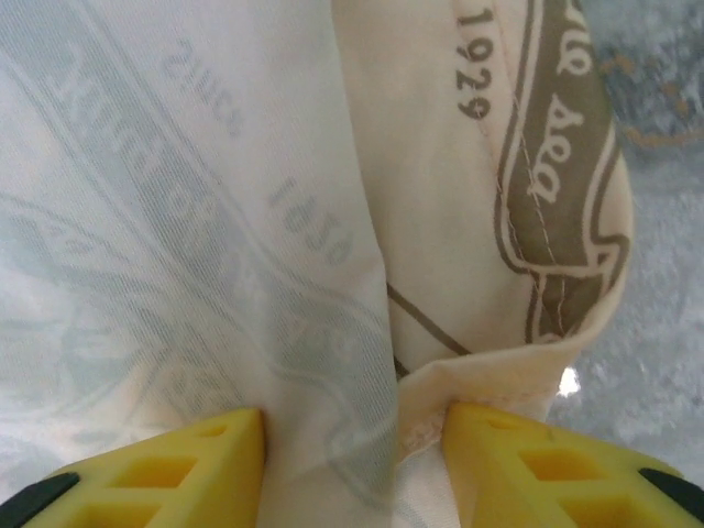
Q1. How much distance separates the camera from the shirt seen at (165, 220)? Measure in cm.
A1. Roughly 8.9 centimeters from the viewpoint.

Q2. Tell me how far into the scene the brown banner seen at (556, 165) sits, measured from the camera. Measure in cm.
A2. It's 8.1 centimeters away.

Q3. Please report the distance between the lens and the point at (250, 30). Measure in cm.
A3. 8.0 centimeters from the camera.

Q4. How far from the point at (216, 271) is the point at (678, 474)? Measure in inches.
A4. Roughly 3.4 inches in a straight line.

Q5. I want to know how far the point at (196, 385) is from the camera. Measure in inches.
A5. That's 3.8 inches.

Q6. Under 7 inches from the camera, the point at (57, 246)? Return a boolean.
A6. True

